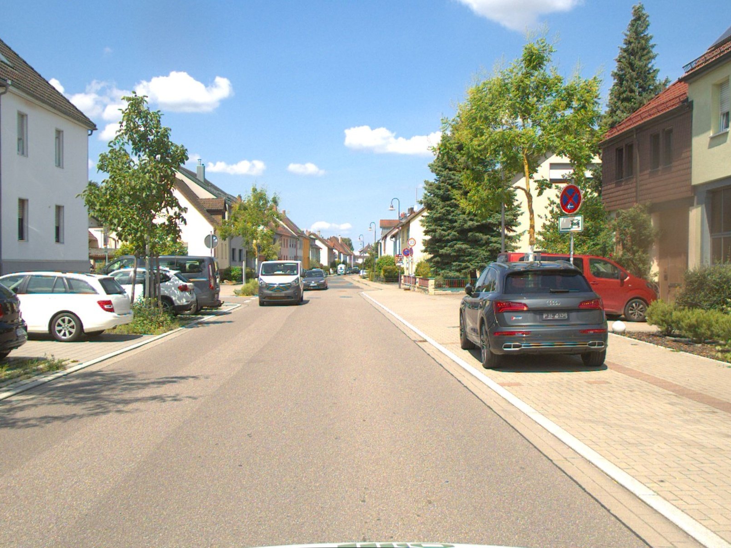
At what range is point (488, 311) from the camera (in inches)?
438

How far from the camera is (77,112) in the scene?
33600mm

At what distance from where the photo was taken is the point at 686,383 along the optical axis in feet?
32.0

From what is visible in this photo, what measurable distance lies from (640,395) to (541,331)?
217cm

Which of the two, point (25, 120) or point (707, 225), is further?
point (25, 120)

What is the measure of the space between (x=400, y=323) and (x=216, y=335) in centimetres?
626

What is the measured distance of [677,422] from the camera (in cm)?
749

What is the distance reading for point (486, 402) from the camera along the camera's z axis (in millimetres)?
8805

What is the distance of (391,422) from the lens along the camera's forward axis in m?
7.48

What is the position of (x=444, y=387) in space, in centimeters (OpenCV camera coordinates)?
(104, 143, 975)

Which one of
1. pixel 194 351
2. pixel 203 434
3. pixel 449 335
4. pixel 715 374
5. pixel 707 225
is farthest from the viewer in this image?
pixel 707 225

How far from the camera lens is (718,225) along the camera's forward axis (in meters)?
21.2

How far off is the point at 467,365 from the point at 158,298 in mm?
10617

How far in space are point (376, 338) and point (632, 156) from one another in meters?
14.5

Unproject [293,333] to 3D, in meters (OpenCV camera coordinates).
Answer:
(-1.75, 1.39, 18.12)

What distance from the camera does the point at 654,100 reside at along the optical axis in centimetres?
2811

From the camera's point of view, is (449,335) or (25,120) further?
(25,120)

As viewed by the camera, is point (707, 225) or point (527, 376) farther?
point (707, 225)

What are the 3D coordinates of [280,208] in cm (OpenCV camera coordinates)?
(-574, -420, 4965)

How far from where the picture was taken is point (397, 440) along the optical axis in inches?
266

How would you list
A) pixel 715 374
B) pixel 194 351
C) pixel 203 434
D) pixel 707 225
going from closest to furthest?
pixel 203 434
pixel 715 374
pixel 194 351
pixel 707 225

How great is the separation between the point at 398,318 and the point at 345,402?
614 inches

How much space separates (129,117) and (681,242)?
16.8m
